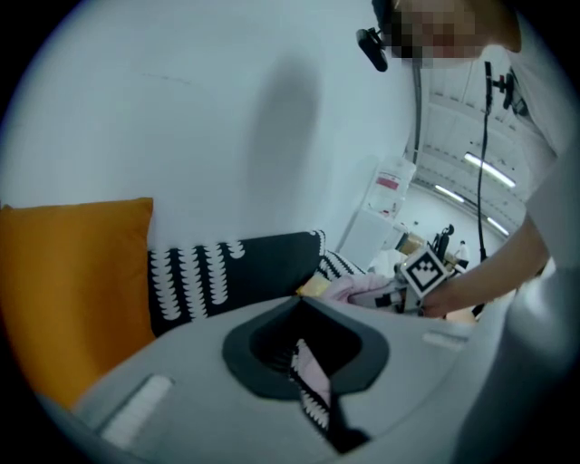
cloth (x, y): (353, 289)
